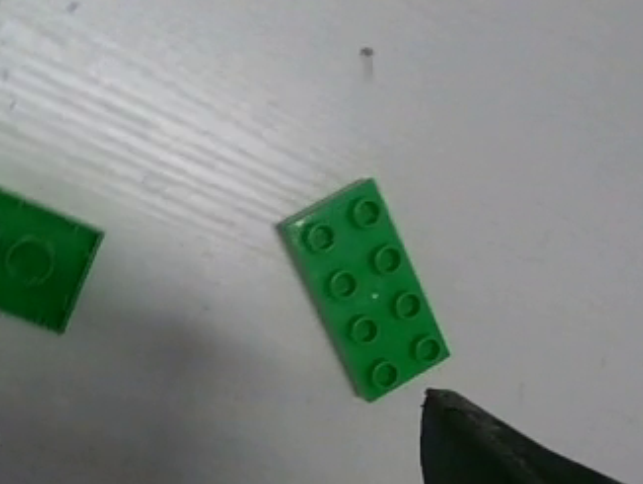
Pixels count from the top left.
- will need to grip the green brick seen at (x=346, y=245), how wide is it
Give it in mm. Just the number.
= 32
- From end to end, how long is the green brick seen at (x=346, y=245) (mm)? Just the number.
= 64
